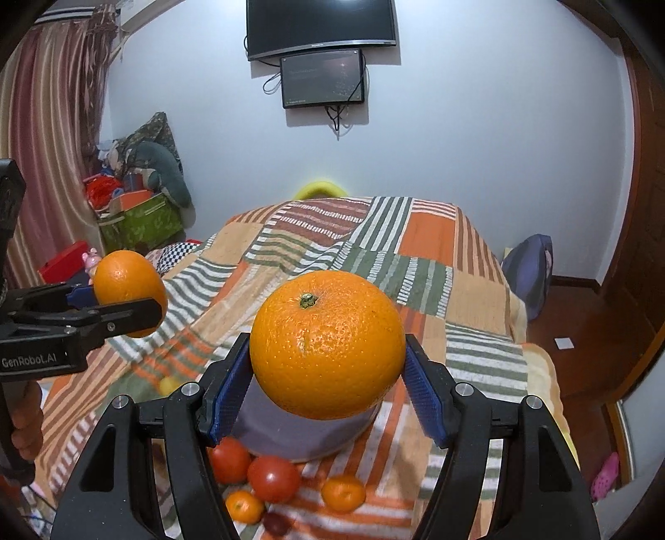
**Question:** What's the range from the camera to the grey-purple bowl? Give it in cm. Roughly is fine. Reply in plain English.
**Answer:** About 23cm from the camera.

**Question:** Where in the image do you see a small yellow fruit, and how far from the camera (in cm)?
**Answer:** (x=168, y=384), 25cm

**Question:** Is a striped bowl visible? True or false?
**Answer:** false

